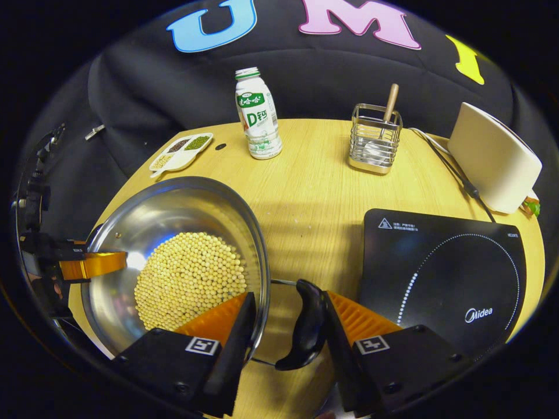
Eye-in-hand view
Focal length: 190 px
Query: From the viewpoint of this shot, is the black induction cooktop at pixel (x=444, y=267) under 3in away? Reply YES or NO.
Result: NO.
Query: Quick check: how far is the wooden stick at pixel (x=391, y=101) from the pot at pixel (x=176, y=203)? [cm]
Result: 39.7cm.
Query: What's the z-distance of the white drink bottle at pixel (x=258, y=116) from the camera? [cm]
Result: 28.3cm.
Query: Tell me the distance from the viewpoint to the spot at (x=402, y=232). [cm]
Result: 15.8cm.
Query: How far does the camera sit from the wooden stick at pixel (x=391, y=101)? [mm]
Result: 243mm.
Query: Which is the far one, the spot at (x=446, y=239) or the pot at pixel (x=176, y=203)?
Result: The pot at pixel (x=176, y=203).
